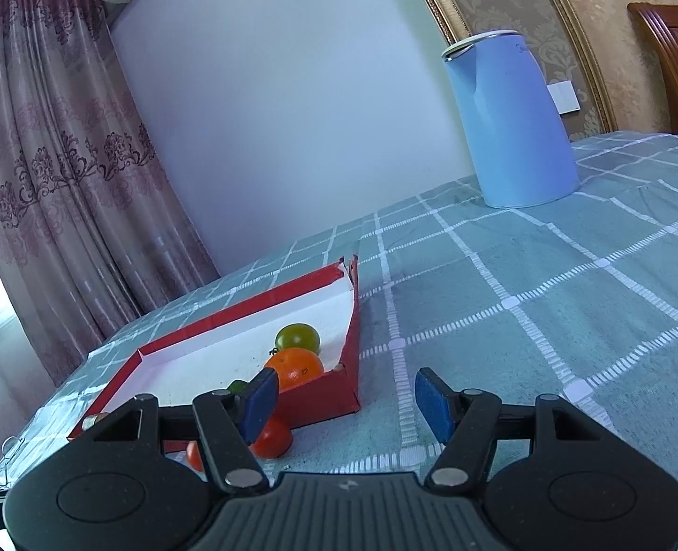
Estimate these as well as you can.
As the crow flies, the red tomato at pixel <274, 441> to pixel <179, 131> is 1.379 m.
As the crow flies, pixel <265, 86> to pixel <315, 159> is 0.322 m.
As the crow flies, pixel <554, 502> to pixel <362, 182> is 1.125 m.
As the crow flies, pixel <86, 109> to pixel <493, 37> is 1.438 m.
Measured from the camera, the red tomato at pixel <274, 441> is 0.184 m away.
